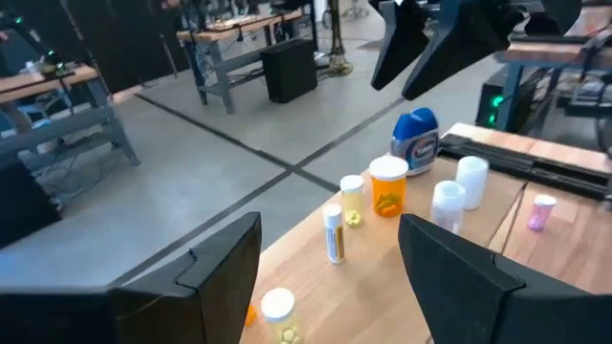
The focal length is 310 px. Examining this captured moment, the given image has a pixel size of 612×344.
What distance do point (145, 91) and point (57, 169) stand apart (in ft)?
6.77

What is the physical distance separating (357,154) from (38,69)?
268.9 cm

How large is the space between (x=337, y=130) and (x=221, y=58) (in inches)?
56.56

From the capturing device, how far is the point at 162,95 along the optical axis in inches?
167.19

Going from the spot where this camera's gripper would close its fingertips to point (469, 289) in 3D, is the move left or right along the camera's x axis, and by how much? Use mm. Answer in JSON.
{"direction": "right", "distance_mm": 27}

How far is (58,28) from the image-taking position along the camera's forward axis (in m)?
3.59

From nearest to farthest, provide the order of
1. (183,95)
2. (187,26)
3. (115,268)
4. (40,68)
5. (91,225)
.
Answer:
(115,268) → (91,225) → (40,68) → (187,26) → (183,95)

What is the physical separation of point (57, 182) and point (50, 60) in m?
1.03

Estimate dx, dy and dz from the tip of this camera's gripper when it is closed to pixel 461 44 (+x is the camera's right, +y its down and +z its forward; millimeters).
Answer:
(111, -122, 133)

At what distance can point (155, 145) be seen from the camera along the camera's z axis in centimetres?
297.1

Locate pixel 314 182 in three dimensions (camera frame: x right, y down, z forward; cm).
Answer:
(4.2, 5.9, 215.0)

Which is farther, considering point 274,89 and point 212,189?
point 274,89

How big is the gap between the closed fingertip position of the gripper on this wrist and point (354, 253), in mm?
260

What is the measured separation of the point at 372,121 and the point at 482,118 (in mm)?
974

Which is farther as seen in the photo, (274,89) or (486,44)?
(274,89)

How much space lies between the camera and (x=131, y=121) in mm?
3578

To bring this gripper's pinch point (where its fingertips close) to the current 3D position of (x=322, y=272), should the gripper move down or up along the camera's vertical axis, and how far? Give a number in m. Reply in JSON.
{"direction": "down", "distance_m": 0.089}

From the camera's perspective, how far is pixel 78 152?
259.3 cm

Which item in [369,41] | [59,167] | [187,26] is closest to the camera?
[59,167]

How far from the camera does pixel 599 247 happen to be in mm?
487

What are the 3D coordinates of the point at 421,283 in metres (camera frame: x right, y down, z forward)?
(0.033, 0.032, 0.091)

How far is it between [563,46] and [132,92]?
484.6cm

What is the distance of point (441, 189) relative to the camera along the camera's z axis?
34.2 centimetres

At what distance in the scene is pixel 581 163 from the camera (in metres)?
0.65

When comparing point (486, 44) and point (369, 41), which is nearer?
point (486, 44)

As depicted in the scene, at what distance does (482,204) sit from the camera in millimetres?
392

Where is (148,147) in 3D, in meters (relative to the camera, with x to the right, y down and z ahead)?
(-1.534, -0.258, 2.969)
